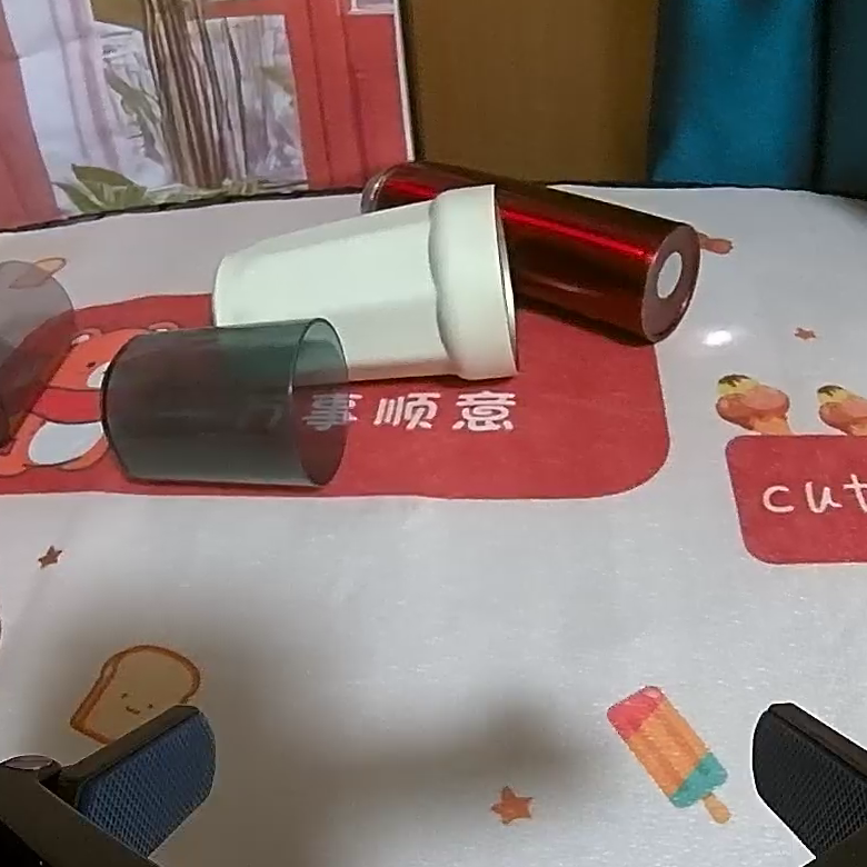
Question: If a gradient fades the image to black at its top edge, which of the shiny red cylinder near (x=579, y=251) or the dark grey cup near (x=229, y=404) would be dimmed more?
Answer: the shiny red cylinder

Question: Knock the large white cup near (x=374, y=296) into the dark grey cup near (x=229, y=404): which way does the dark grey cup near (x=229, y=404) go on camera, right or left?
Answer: left

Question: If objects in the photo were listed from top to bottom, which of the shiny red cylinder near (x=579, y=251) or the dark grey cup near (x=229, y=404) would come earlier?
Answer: the shiny red cylinder

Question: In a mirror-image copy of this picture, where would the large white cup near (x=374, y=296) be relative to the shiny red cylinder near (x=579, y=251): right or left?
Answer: right

